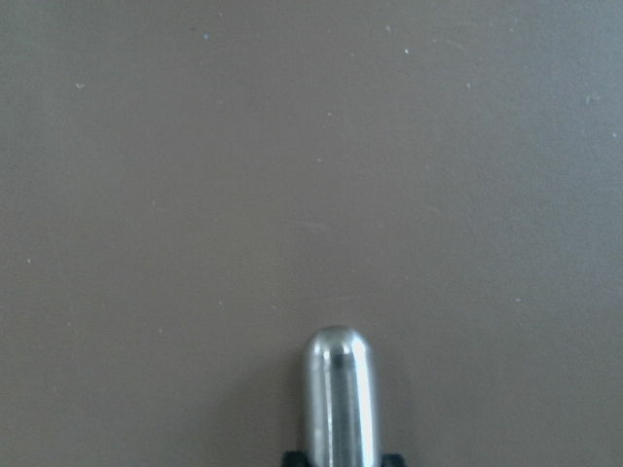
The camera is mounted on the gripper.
Find the depth of the spot at x=208, y=62. Answer in inches. It's roughly 6.9 inches from the lens.
Depth of the spot at x=187, y=237 from the viewer? Answer in inches. Somewhere near 6.5 inches.
Can you measure the spot at x=288, y=304 to the spot at x=399, y=15? Answer in inches. Estimated: 4.8 inches.
Range to the spot at x=288, y=304? Answer in inches. The depth is 6.4 inches.
